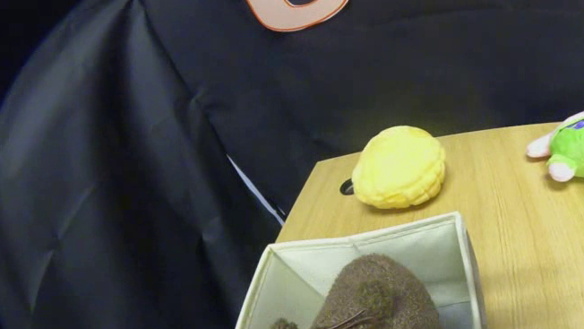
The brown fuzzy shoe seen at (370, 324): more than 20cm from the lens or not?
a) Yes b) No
b
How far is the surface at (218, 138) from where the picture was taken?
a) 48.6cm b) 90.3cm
b
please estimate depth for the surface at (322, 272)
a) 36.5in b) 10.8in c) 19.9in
b
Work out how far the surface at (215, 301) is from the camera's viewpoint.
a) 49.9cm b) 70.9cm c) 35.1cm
b
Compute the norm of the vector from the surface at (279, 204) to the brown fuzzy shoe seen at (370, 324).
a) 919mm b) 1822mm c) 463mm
a
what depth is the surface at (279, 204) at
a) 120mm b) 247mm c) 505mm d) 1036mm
d
